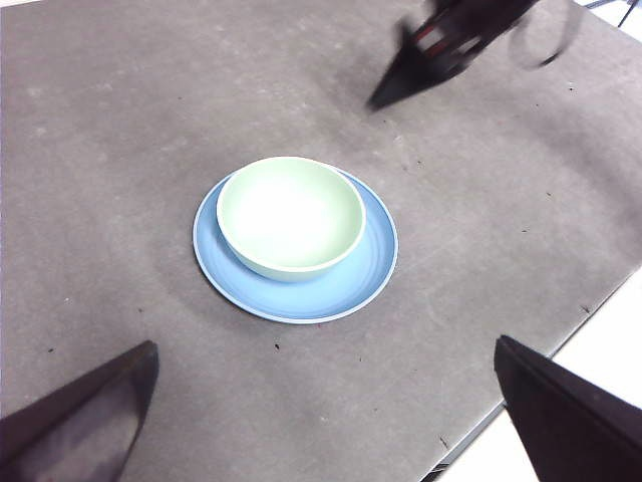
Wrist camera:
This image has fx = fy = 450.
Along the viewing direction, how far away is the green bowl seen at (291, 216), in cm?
47.7cm
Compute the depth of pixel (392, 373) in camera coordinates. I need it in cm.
40.3cm
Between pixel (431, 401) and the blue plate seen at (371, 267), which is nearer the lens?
Pixel (431, 401)
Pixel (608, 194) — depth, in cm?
59.0cm
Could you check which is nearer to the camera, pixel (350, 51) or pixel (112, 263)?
Pixel (112, 263)
